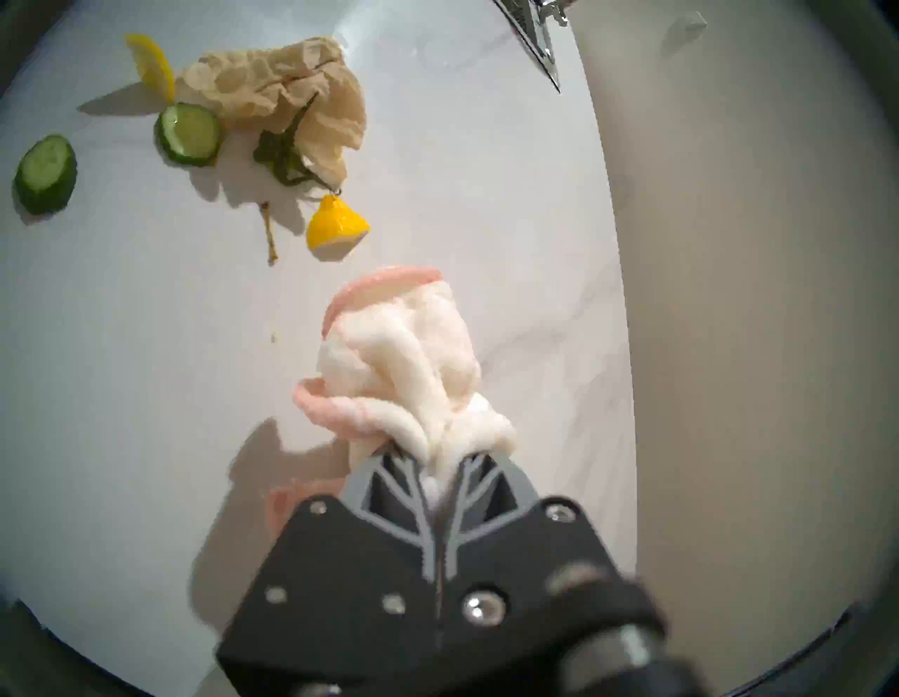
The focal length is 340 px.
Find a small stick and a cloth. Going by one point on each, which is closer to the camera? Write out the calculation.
Small stick: at (263, 207), depth: about 14.8 cm
Cloth: at (398, 364), depth: about 9.9 cm
Depths: 9.9 < 14.8
Closer: cloth
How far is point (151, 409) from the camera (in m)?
0.106
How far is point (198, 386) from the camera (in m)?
0.120
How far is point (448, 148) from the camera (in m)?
0.271
